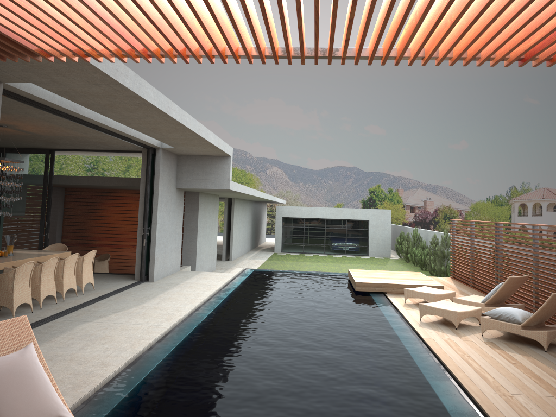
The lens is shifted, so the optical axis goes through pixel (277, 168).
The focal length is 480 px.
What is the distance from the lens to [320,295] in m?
10.6

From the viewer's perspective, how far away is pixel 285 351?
20.7 ft

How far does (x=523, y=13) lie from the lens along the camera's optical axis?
3081mm

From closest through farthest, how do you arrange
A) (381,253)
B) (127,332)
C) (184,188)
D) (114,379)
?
(114,379), (127,332), (184,188), (381,253)

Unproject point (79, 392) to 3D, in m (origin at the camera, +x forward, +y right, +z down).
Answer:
(4.68, -1.94, 2.19)

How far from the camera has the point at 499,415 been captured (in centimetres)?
447

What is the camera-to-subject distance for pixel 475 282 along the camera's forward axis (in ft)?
39.8

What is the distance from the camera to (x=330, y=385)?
5112 millimetres

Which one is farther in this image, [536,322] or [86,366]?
[536,322]

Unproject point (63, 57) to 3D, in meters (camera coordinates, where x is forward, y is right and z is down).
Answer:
(4.22, -1.88, -0.97)

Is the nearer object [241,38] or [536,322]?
[241,38]

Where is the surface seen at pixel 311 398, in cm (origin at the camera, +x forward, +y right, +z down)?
(474, 34, 228)

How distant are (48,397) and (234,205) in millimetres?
20286

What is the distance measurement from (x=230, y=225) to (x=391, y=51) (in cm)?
2068

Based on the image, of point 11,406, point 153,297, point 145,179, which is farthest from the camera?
point 145,179

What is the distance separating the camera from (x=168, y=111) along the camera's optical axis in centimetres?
754

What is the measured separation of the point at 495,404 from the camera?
4.74 m

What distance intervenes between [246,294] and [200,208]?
6.16 meters

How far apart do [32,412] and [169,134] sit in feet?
24.4

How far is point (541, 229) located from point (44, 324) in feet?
27.9

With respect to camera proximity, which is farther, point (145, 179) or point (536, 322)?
point (145, 179)

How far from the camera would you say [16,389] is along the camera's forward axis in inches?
98.5

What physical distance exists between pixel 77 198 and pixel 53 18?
14497 millimetres
